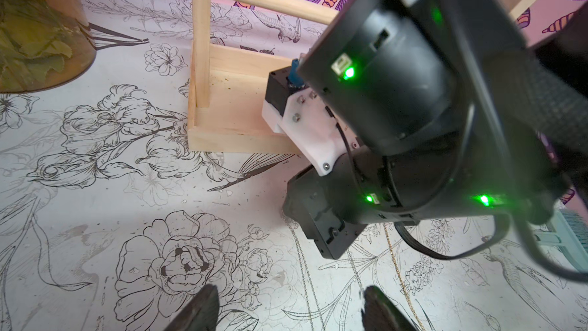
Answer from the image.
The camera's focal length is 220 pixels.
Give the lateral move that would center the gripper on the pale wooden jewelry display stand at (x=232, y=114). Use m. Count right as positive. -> -0.084
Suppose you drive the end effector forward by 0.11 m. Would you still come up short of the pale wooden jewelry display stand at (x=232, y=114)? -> Yes.
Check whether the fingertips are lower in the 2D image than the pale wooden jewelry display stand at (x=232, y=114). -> Yes.
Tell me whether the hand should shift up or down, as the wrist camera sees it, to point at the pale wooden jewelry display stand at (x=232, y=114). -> up
